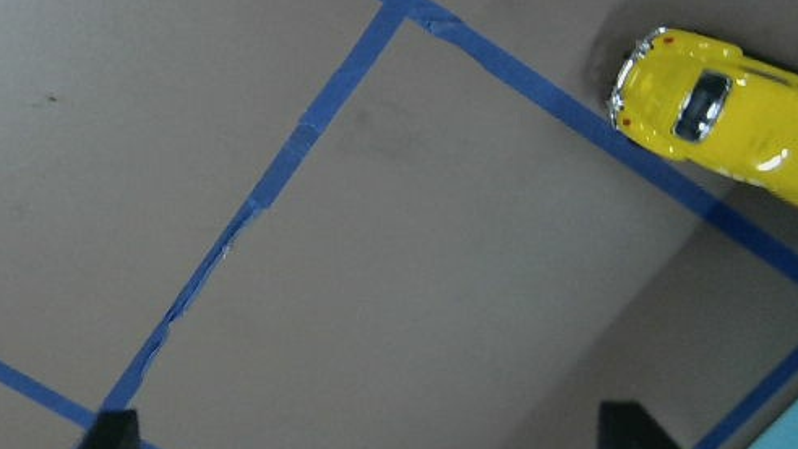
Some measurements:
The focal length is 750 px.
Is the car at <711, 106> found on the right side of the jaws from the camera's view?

yes

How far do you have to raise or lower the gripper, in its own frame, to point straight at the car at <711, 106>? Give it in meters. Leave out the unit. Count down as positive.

-0.061

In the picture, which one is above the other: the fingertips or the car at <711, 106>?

the car at <711, 106>

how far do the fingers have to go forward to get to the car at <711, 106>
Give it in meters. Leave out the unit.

0.116

